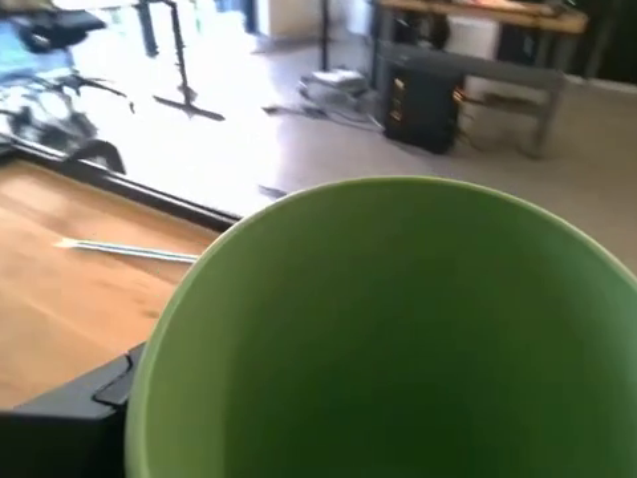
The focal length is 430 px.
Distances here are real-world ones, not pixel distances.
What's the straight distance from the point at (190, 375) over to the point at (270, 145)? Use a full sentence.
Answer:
Between the point at (190, 375) and the point at (270, 145), the distance is 297.4cm.
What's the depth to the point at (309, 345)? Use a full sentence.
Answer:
The distance between the lens and the point at (309, 345) is 10.9cm.
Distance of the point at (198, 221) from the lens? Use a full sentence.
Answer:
In camera coordinates, the point at (198, 221) has a depth of 54.9cm.
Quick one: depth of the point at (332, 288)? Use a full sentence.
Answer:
The point at (332, 288) has a depth from the camera of 10.4cm.
